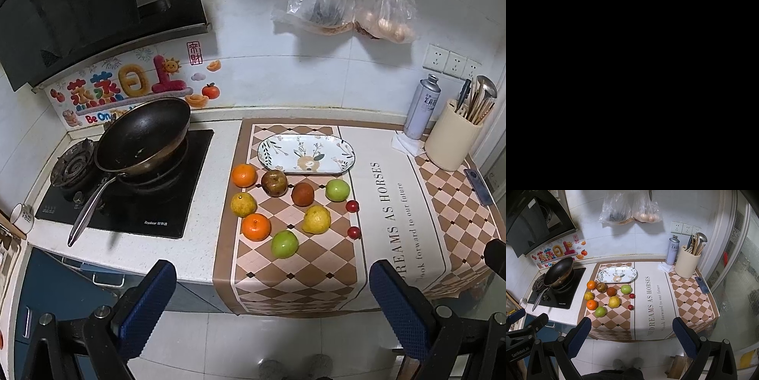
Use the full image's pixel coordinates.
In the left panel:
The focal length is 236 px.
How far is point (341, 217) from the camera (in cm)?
55.8
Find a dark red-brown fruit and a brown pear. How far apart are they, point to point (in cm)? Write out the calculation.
Dark red-brown fruit: pixel (302, 193), depth ≈ 55.4 cm
Brown pear: pixel (274, 183), depth ≈ 56.7 cm
Difference across the image ≈ 7.2 cm
Depth difference = 56.7 - 55.4 = 1.3 cm
Distance = sqrt(difference across the image^2 + depth difference^2) = sqrt(7.2^2 + 1.3^2) = 7.3 cm
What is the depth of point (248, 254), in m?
0.508
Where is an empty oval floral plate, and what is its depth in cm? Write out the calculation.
Position in the image: (276, 156)
Edges: (258, 154), (354, 153)
Size in pixels = sqrt((354 - 258)^2 + (154 - 153)^2) = 96 px
Actual size ≈ 28.4 cm
Distance from the camera = focal length * actual size / size in pixels = 236 * 28.4 / 96 = 69.8 cm
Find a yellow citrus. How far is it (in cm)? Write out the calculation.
Position in the image: (316, 219)
Edges: (313, 234), (321, 205)
Size in pixels = sqrt((321 - 313)^2 + (234 - 205)^2) = 30 px
Actual size ≈ 6.8 cm
Distance from the camera = focal length * actual size / size in pixels = 236 * 6.8 / 30 = 53.5 cm
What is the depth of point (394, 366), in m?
0.863
